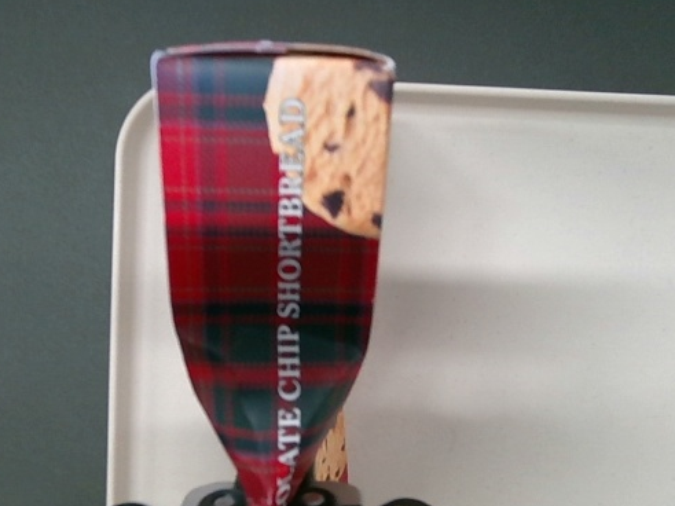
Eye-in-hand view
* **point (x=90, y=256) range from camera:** 23 centimeters
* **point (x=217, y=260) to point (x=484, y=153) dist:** 16 centimeters
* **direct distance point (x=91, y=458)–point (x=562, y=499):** 21 centimeters
